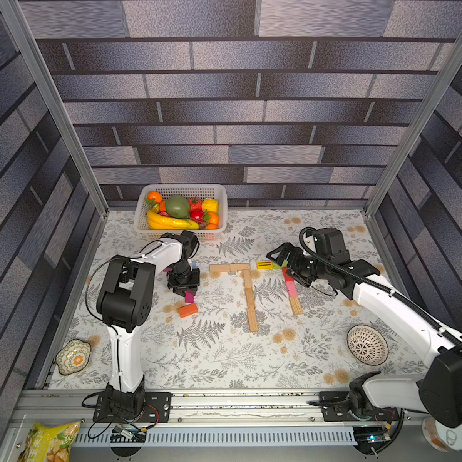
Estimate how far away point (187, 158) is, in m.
1.090
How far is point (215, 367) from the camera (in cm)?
82.3
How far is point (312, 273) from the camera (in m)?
0.700
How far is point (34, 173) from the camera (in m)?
0.822
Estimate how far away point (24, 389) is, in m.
0.786
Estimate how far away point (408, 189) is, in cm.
102.7
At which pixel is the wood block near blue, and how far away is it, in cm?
(247, 274), 101.7 cm
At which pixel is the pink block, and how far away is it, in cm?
(292, 291), 97.4 cm
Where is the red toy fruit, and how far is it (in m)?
(197, 205), 1.166 m
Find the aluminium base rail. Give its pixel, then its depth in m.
(284, 425), 0.734 m
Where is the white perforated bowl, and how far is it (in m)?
(366, 343), 0.849 m
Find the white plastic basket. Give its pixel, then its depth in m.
(218, 191), 1.171 m
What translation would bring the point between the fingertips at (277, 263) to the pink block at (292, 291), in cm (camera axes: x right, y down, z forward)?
7.9, 11.1, 14.0
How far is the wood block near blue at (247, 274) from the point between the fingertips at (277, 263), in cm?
20.7
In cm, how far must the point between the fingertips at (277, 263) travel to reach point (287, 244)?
10.8
